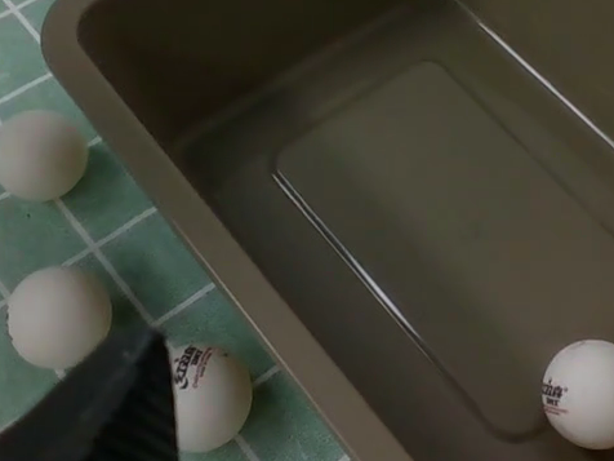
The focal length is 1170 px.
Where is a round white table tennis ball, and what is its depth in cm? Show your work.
Location: (595, 393)
Edge pixels: (595, 340), (595, 448)
Size in the image = 448 − 340 = 108 px
Actual size ≈ 3.9 cm
Depth = focal length × actual size ÷ size in the image = 1170 × 3.9 ÷ 108 = 42.2 cm
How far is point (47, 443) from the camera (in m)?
0.091
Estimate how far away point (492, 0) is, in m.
0.577
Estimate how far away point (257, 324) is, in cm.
38.4
